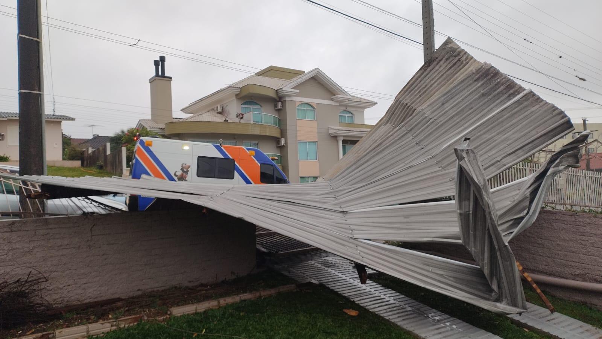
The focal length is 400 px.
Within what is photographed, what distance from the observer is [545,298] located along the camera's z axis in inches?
230

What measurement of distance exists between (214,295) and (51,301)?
224cm

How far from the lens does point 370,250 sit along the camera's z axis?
472 centimetres

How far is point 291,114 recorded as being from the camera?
90.3 feet

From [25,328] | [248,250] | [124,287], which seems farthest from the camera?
[248,250]

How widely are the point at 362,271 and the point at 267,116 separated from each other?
21.1m

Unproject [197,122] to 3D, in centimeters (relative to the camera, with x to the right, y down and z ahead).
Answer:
(-595, -271, 2306)

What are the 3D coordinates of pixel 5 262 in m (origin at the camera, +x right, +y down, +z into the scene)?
(-3.93, 1.24, 5.34)

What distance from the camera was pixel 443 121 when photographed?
223 inches

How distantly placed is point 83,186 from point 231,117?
21.8m

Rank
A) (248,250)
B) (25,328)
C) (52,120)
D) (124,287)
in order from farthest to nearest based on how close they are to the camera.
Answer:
1. (52,120)
2. (248,250)
3. (124,287)
4. (25,328)

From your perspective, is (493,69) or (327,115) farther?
(327,115)

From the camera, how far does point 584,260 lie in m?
7.19

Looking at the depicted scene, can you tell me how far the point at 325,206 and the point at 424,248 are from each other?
4.77 meters

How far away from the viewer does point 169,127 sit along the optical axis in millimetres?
23359

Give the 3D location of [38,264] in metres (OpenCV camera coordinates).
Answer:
(-3.62, 1.32, 5.56)

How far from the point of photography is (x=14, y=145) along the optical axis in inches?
976

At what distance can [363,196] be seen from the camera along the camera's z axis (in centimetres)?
569

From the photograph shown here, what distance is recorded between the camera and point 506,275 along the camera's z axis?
421 cm

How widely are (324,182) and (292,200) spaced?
3.78 ft

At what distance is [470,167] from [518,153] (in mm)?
1728

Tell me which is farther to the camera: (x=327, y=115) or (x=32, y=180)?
(x=327, y=115)
